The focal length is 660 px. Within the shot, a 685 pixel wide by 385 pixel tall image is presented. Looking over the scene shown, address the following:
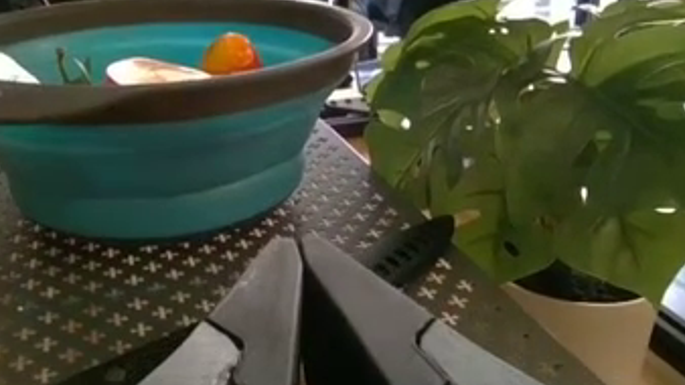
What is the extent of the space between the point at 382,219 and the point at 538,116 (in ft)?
0.258

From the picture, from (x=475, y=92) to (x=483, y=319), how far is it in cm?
11.3

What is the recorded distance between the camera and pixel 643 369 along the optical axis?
0.431m

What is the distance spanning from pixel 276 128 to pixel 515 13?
5.86 inches

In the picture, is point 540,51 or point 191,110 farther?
point 540,51

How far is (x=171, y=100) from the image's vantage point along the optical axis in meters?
0.208

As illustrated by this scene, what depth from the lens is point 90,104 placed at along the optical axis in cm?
19.5

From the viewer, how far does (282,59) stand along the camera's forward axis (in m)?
0.353

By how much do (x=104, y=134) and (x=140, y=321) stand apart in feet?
0.220

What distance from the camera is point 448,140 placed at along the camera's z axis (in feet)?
1.034

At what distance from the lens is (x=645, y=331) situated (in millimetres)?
359

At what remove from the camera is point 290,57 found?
1.148ft

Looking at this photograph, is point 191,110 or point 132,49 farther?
point 132,49

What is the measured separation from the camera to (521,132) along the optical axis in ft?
0.910

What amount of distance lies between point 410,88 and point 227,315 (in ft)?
0.919

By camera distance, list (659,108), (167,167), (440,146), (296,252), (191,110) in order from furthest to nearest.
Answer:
(440,146)
(659,108)
(167,167)
(191,110)
(296,252)

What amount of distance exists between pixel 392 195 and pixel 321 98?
0.259 ft

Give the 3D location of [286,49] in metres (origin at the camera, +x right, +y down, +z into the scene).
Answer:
(-0.031, -0.078, 0.353)

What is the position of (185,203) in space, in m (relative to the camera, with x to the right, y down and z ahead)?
(-0.062, 0.004, 0.254)

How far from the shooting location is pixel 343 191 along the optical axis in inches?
12.91

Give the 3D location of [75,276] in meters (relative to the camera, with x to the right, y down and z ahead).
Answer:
(-0.106, 0.034, 0.251)

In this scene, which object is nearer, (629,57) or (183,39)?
(629,57)

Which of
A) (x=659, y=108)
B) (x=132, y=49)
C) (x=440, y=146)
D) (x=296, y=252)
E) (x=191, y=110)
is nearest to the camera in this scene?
(x=296, y=252)
